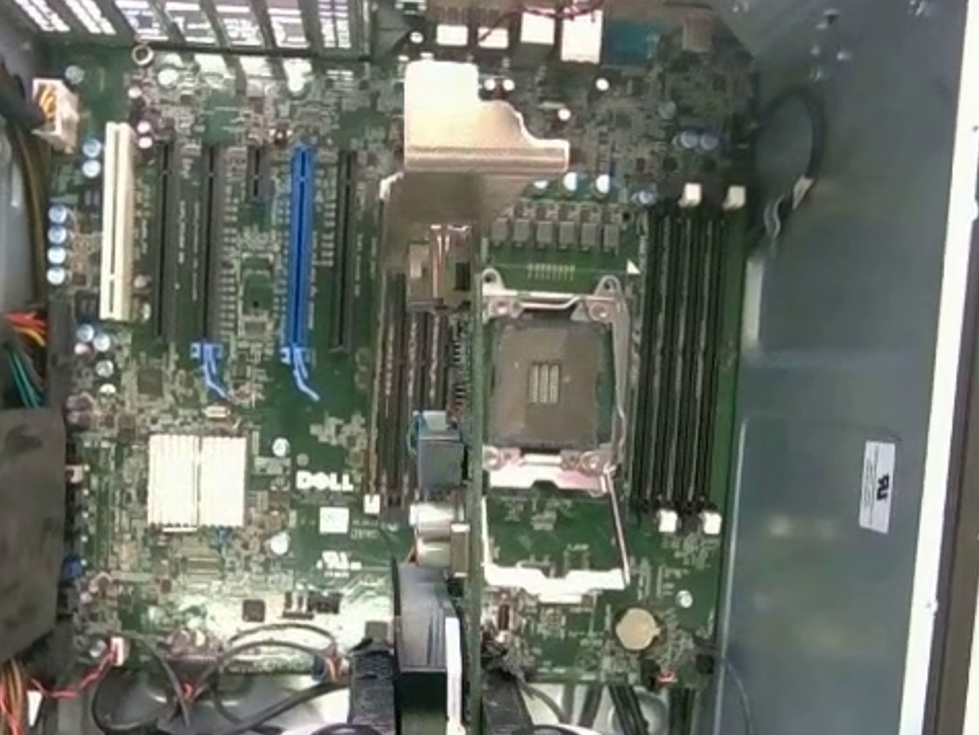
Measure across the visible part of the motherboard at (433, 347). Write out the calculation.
Physical size: about 30.9 cm
Edge pixels: (66, 332), (735, 360)
Size in the image = sqrt((735 - 66)^2 + (360 - 332)^2) = 670 px
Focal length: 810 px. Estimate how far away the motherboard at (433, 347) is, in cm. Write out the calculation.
Distance from the camera = focal length * physical size / size in the image = 810 * 30.9 / 670 = 37.4 cm
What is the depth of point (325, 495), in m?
0.378
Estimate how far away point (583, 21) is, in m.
0.338
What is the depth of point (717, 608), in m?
0.387
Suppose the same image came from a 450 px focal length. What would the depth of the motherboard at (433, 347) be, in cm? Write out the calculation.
Distance from the camera = focal length * physical size / size in the image = 450 * 30.9 / 670 = 20.8 cm
